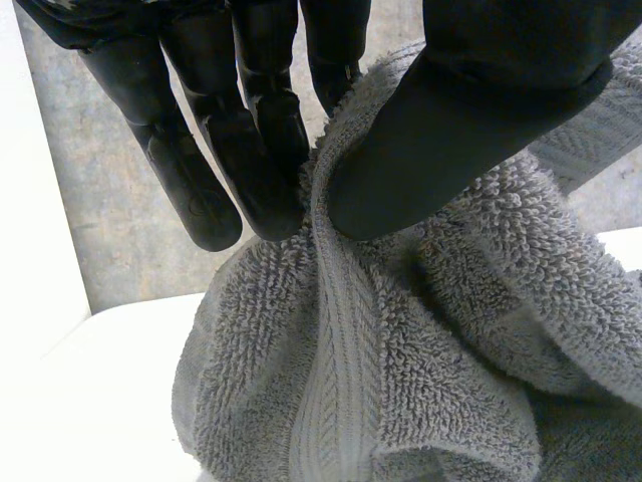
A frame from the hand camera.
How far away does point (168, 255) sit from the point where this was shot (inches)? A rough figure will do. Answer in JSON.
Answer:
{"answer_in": 25}
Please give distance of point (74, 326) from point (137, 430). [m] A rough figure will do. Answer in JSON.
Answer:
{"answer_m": 0.30}
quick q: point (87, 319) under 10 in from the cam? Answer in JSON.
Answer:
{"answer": false}
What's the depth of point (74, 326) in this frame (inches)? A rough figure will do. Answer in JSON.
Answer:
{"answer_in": 23}
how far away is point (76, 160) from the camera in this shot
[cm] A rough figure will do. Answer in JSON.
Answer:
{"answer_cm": 60}
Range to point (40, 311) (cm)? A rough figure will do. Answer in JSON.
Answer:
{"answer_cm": 52}
